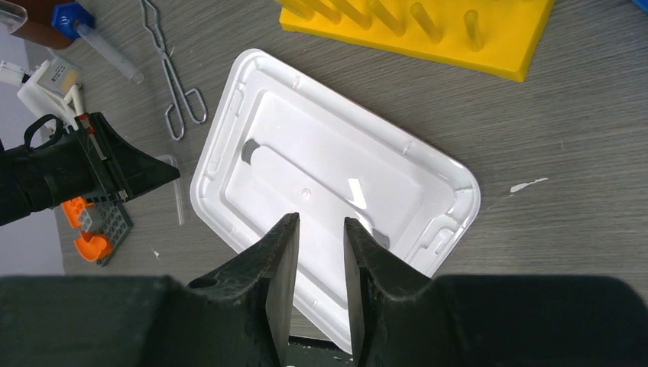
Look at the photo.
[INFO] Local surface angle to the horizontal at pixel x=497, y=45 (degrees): 2°
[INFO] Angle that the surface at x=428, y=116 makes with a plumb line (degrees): 90°
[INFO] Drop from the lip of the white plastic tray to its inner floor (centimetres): 1.2 cm
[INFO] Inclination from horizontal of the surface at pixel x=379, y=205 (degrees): 0°
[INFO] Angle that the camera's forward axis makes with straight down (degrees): 30°
